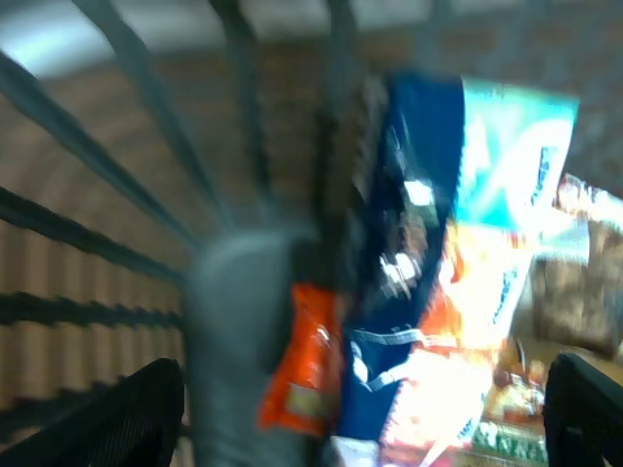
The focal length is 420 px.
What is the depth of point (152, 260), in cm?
24.8
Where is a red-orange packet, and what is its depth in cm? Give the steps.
Position in the image: (303, 389)
Edge pixels: (292, 428), (328, 292)
Apparent size = √((328 − 292)² + (428 − 292)²) = 141 px
Real size ≈ 8.5 cm
Depth = focal length × real size ÷ apparent size = 420 × 8.5 ÷ 141 = 25.3 cm
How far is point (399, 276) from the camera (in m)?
0.168
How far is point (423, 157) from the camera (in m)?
0.156
